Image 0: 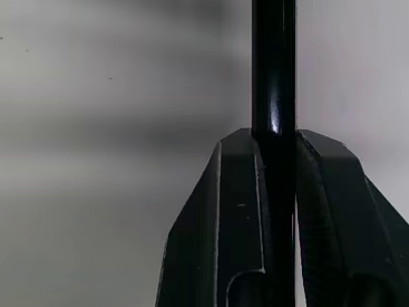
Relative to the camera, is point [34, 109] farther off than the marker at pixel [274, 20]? yep
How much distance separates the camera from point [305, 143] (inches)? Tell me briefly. Point [305, 143] sits 3.6 inches from the camera.
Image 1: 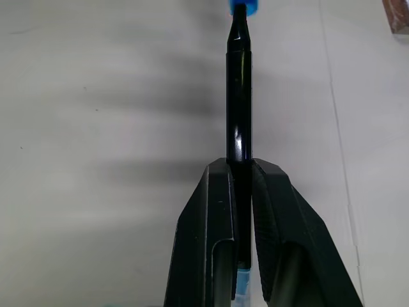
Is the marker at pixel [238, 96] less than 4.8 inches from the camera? yep
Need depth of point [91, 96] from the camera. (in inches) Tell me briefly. The z-distance from the camera to point [91, 96] is 5.8 inches.
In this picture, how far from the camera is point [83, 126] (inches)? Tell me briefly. Point [83, 126] lies at roughly 5.6 inches from the camera.
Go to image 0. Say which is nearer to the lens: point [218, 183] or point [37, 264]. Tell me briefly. Comparing point [218, 183] with point [37, 264], the nearer to the camera is point [218, 183].
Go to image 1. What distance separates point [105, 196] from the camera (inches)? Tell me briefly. The distance from the camera to point [105, 196] is 5.5 inches.
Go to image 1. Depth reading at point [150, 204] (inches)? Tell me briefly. From where the picture was taken, point [150, 204] is about 5.9 inches away.
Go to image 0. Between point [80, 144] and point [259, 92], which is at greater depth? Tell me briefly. Comparing point [259, 92] and point [80, 144], the more distant object is point [80, 144].
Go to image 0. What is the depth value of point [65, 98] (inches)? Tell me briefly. From where the picture was taken, point [65, 98] is about 5.1 inches away.
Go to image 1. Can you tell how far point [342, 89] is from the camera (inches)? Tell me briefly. In camera coordinates, point [342, 89] has a depth of 10.5 inches.
